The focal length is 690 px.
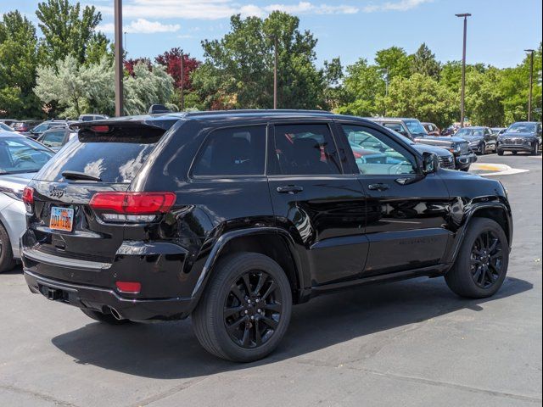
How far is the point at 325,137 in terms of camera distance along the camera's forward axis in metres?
5.73

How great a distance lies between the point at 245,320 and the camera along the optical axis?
5012 millimetres

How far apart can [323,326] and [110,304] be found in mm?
2027

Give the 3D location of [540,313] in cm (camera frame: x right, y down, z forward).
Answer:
(229, 94, 589)

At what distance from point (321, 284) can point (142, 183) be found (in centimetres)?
170

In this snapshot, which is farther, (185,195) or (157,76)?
(157,76)

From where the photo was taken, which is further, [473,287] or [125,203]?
[473,287]

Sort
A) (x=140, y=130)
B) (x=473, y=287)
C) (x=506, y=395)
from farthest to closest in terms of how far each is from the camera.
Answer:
(x=473, y=287) → (x=140, y=130) → (x=506, y=395)

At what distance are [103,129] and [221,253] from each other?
132cm

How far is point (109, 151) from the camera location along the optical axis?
5070mm

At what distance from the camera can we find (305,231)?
5.27 metres

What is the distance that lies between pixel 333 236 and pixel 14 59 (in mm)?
61308

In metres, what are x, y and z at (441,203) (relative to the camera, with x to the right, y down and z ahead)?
(1.55, 0.00, 6.28)

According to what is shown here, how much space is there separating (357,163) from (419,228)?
841mm

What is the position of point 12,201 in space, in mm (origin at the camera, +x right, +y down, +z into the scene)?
(-3023, -25, 8062)

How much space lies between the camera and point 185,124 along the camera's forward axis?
498cm

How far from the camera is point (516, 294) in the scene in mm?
6906

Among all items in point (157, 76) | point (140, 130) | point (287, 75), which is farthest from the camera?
point (287, 75)

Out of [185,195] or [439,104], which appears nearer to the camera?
[185,195]

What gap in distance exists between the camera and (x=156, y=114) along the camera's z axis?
560 cm

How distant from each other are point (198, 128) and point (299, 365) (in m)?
1.85

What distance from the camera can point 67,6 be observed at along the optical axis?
62438mm

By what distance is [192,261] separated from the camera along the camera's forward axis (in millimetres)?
4664
